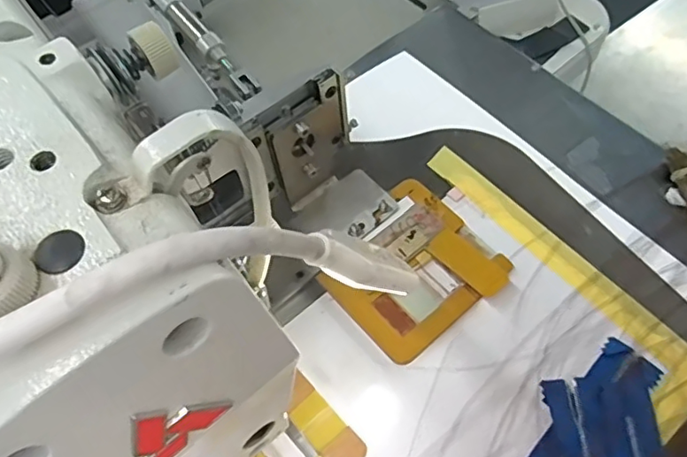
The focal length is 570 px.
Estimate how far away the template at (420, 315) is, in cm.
42.0
